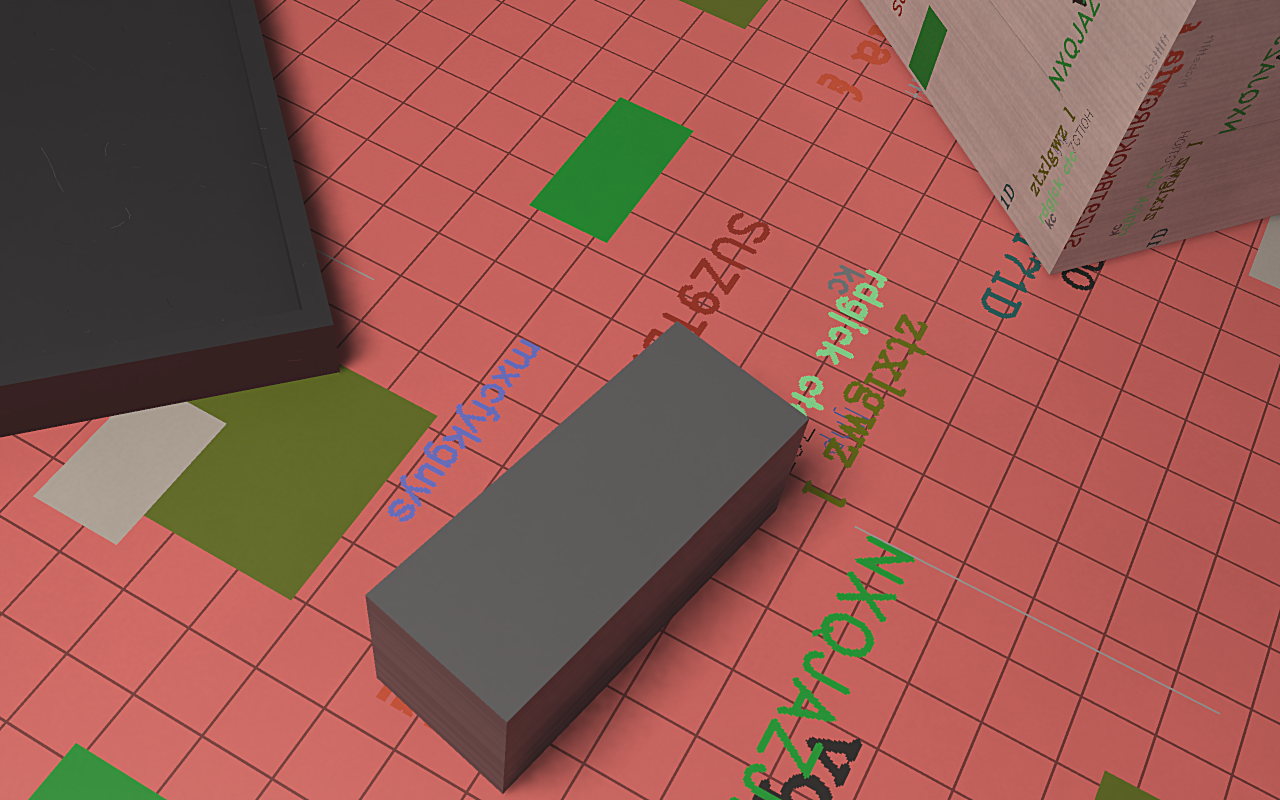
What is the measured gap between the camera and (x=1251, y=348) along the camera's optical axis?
250 mm

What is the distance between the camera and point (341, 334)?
0.759 feet

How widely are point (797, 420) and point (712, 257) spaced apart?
5.9 centimetres

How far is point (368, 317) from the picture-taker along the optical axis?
0.234 m

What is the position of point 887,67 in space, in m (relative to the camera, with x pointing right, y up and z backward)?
(0.051, 0.068, -0.283)

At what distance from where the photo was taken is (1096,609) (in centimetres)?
21.6

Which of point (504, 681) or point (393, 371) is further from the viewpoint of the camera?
point (393, 371)

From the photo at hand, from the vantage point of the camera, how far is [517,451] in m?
0.222

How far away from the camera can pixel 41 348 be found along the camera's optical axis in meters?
0.220

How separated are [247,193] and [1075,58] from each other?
14.4 centimetres

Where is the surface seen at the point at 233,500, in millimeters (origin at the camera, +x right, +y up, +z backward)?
(-62, -15, -212)

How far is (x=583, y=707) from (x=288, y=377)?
73mm

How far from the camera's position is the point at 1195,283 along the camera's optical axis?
257 mm

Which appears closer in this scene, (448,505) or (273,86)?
(448,505)

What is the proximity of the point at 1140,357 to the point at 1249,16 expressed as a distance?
2.44 inches

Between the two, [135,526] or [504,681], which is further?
[135,526]

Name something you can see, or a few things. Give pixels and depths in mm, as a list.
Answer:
- block [582, 552]: 183 mm

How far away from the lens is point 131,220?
0.237 m
